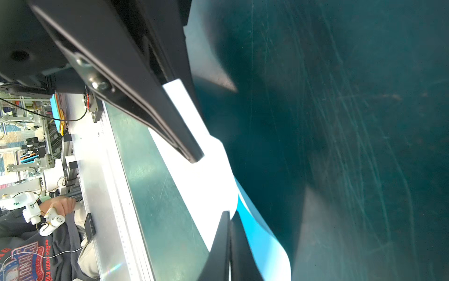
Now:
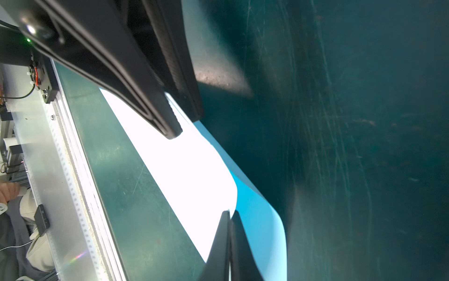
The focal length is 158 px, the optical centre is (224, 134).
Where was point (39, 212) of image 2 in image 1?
[88, 220]
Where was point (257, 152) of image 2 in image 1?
[270, 146]
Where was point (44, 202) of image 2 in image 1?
[92, 211]
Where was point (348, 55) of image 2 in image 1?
[358, 29]
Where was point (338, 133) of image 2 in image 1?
[357, 114]
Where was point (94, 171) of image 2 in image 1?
[129, 180]
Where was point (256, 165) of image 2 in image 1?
[271, 159]
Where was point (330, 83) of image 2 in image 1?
[341, 61]
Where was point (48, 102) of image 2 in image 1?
[95, 121]
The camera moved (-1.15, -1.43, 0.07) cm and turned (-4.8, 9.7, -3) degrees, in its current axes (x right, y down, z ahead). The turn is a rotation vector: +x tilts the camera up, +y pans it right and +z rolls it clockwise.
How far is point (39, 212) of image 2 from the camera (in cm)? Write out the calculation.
In image 1: (88, 220)
Lens distortion: small, but non-square pixels can throw off triangulation
Estimated depth ≈ 52.6 cm
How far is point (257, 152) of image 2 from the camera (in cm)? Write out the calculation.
In image 1: (270, 146)
Lens distortion: small
Corrected for the turn = (270, 146) rotated by (4.8, -9.7, 3) degrees = (242, 134)
Disparity in y = 134 - 152 = -18 px
Pixels from centre = 134 - 134 = 0 px
Depth = (focal length × move down - pixels from centre × move ahead) / disparity = (158 × (-1.43) - 0 × 0.07) / (-18) = (-225.94 - 0) / (-18) = -225.94 / (-18) = 12.6 cm
